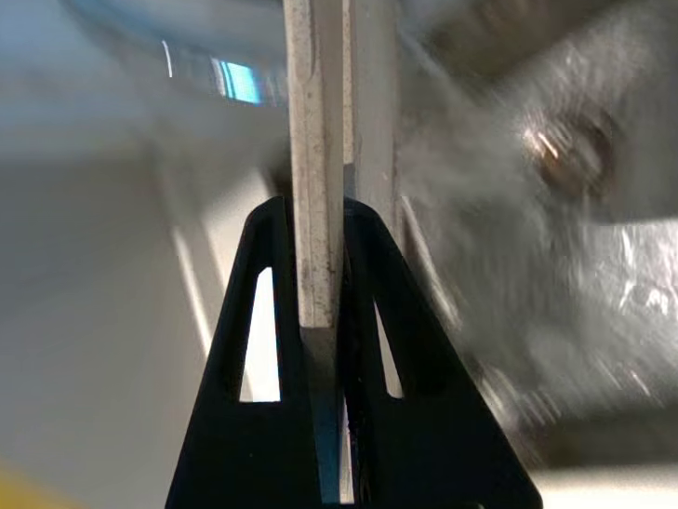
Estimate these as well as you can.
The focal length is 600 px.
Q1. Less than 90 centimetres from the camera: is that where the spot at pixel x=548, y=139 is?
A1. Yes

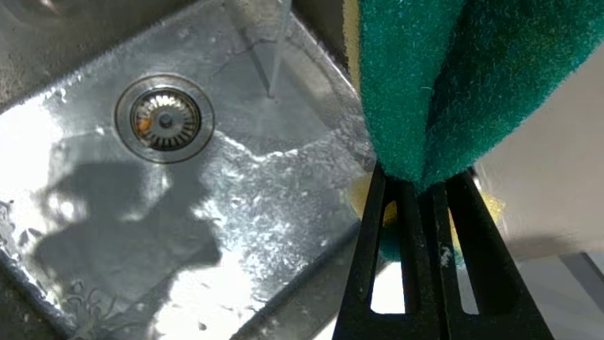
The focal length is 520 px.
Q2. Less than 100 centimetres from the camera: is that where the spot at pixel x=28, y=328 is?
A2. Yes

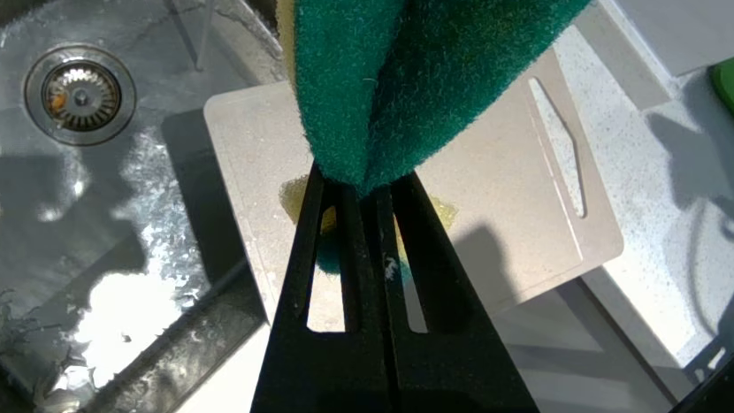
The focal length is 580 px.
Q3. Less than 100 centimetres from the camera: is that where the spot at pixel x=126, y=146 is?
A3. Yes

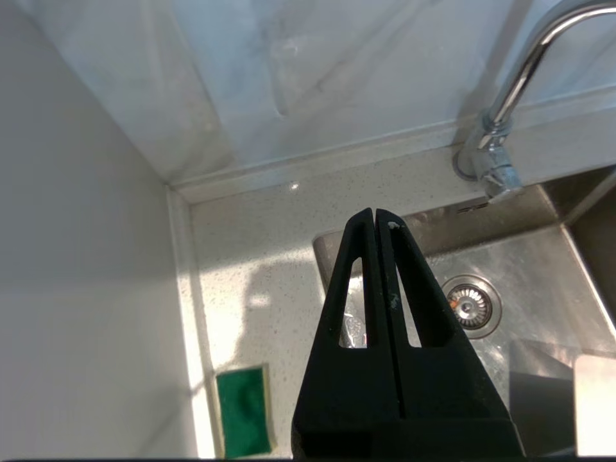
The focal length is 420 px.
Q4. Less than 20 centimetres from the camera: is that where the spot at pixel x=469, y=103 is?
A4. No

